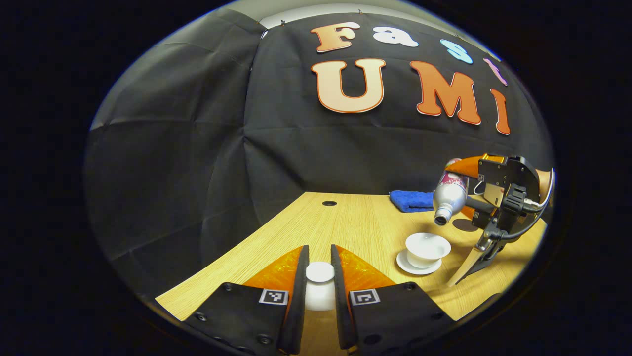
(1) How much more remote from the camera is the surface at (354, 140) than the surface at (385, 244)? (Unit: cm) No need to be exact. Number only.
Solution: 31
(2) Tell me if the surface at (435, 154) is nearer to the camera than 100 cm. Reply YES or NO.
Solution: YES
(3) Depth reading at the surface at (321, 66)? (Unit: cm) No need to be exact. Number only.
Solution: 52
(4) Could you tell me how far apart the surface at (351, 184) and the surface at (321, 66) really are? (Unit: cm) No need to be exact. Number only.
Solution: 63
(5) Between the surface at (435, 154) and the surface at (325, 281), what's the distance? (Unit: cm) No need to be exact. Number only.
Solution: 71
(6) is the surface at (325, 281) further away than 5 cm from cam
Reply YES or NO.
Solution: YES
(7) Is the surface at (351, 184) nearer than 41 cm to the camera or not? Reply YES or NO.
Solution: NO
